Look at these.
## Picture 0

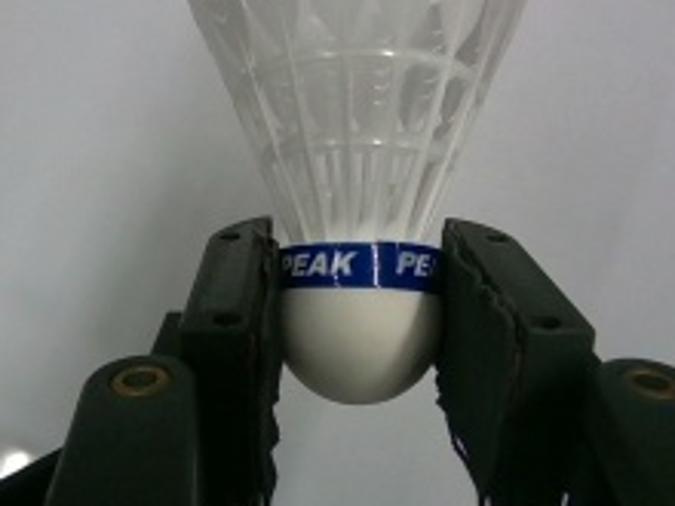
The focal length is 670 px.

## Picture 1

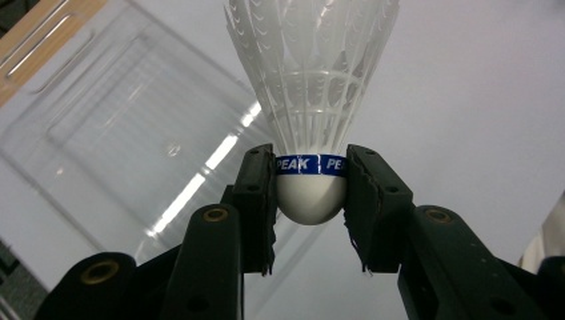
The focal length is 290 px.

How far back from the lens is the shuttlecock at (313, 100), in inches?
around 3.3 inches
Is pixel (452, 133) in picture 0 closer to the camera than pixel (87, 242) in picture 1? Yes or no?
yes
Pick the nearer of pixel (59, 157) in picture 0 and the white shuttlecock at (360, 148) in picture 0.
the white shuttlecock at (360, 148) in picture 0
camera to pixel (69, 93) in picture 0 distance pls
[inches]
around 9.5 inches
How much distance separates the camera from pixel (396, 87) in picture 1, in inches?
around 11.4 inches
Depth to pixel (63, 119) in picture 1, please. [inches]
around 12.0 inches
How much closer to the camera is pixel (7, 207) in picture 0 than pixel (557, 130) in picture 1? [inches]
1.5 inches
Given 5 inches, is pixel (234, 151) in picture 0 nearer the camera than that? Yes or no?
no
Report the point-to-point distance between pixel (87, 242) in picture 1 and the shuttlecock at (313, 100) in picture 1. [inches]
around 11.6 inches
